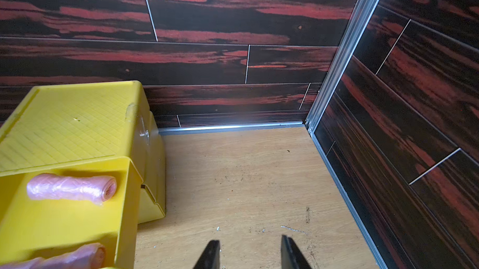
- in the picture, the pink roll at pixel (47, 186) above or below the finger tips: above
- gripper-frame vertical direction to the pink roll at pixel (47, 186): down
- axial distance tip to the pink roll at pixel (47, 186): 138 millimetres
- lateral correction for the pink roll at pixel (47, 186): 288 millimetres to the left
